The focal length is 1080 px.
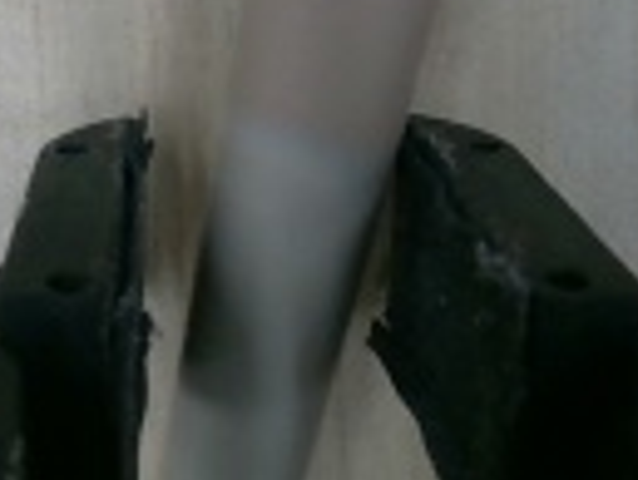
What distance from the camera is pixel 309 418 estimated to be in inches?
3.88

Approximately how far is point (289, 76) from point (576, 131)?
4.6cm

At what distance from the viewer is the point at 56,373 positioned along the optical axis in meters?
0.071

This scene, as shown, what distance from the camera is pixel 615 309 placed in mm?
73

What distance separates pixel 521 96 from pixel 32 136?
0.175 ft

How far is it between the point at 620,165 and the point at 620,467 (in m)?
0.053

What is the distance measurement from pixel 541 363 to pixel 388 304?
2.8cm

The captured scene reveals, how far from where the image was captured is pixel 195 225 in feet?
0.382

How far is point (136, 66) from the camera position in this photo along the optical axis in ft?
0.373

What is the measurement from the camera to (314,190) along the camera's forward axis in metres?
0.088

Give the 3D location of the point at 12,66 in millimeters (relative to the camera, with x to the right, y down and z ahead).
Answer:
(-33, -19, 113)

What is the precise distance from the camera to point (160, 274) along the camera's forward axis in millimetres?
105

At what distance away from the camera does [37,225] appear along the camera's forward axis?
7.7 cm

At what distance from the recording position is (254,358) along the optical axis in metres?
0.094

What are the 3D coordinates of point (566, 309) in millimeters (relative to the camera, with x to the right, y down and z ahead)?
(16, 4, 73)

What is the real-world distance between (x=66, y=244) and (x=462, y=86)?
5.6cm

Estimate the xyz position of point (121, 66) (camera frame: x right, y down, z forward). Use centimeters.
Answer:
(-2.2, -1.9, 11.4)
